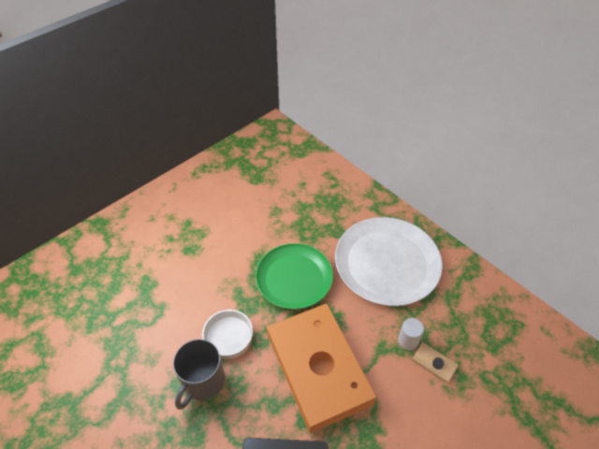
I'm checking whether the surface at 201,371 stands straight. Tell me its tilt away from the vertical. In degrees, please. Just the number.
90
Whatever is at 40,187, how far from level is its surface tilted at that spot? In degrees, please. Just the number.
90
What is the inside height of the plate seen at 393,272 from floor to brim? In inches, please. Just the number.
0.6
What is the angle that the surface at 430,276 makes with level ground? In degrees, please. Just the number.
30
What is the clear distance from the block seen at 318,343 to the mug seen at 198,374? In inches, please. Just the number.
3.9
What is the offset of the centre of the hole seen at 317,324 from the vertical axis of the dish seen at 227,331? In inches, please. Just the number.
6.7
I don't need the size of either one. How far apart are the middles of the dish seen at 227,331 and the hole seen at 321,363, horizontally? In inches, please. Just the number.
7.4
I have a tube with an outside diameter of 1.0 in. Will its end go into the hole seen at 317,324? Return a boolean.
False
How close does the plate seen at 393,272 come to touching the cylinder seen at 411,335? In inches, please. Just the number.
1.9
